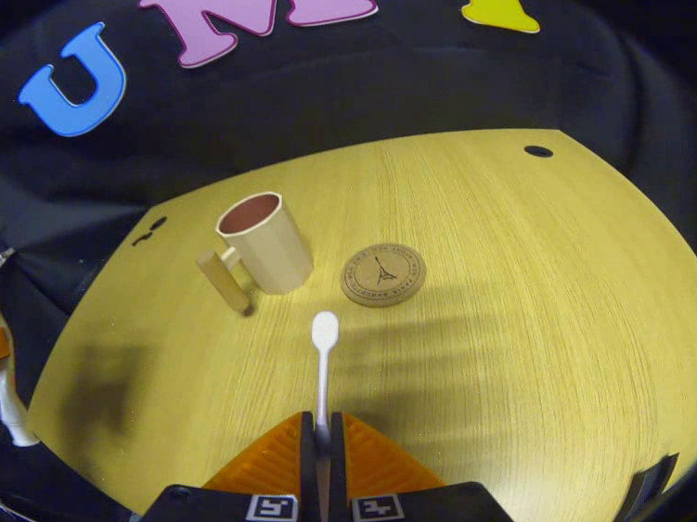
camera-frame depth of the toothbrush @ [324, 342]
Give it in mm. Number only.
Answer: 150
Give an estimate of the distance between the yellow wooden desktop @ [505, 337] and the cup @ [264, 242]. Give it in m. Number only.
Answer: 0.241
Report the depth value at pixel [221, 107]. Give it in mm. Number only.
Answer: 479
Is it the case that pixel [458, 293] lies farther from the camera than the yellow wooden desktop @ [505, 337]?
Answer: yes
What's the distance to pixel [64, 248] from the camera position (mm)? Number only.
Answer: 616
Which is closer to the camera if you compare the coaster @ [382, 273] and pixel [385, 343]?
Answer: pixel [385, 343]
